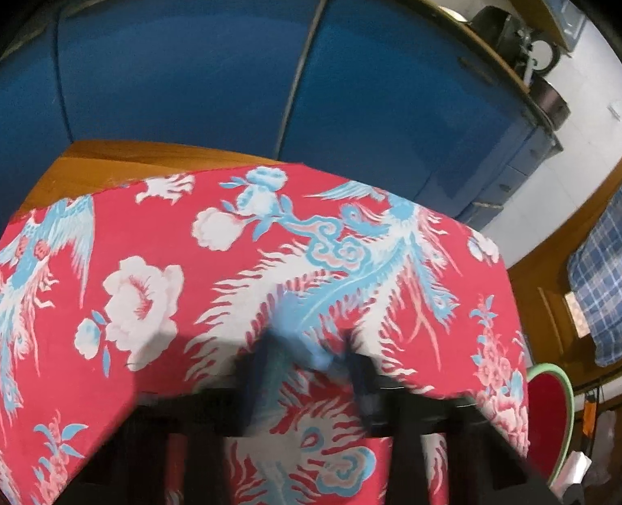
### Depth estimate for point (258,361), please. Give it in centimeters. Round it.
The depth is 13 cm.

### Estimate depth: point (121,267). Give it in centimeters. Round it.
It's roughly 13 cm from the lens.

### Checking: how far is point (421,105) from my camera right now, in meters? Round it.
About 0.43 m from the camera.

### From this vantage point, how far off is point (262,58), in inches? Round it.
It's about 11 in away.

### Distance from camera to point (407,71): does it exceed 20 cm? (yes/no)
yes

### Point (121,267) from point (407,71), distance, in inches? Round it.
Best guess: 20 in.

